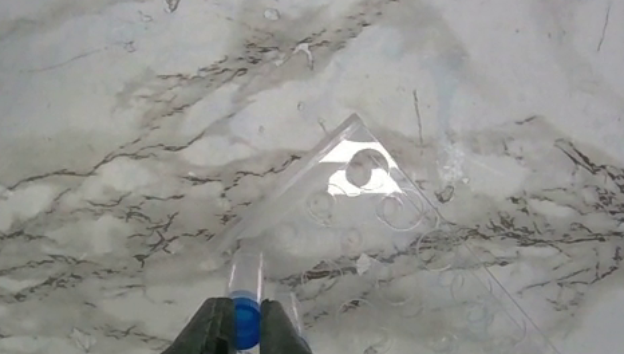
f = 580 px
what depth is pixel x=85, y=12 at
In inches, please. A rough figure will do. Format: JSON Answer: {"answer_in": 9}
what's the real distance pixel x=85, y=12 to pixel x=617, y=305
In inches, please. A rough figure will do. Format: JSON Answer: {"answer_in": 10}
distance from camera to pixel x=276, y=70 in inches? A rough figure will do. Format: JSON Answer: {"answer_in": 10}
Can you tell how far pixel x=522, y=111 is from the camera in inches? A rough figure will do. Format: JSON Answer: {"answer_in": 10}
